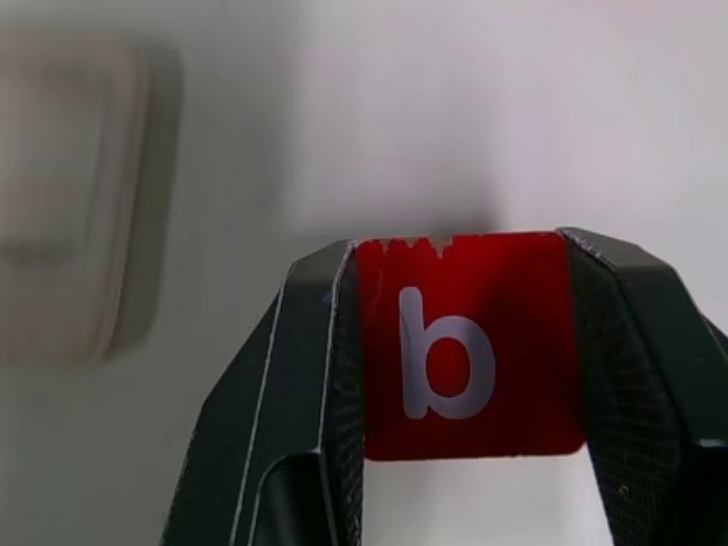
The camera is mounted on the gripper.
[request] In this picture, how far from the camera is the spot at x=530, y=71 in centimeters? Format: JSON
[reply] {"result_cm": 13.3}
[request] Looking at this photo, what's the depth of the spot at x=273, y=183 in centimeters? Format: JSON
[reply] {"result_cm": 12.8}
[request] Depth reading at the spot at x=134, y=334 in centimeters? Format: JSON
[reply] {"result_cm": 12.1}
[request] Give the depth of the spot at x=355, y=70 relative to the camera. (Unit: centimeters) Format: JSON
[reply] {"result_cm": 13.3}
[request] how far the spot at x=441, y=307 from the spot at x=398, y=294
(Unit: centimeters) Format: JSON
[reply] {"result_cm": 0.6}
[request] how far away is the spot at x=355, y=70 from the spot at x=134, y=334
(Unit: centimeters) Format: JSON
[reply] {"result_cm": 6.7}
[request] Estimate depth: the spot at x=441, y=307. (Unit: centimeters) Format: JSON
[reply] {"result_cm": 9.2}
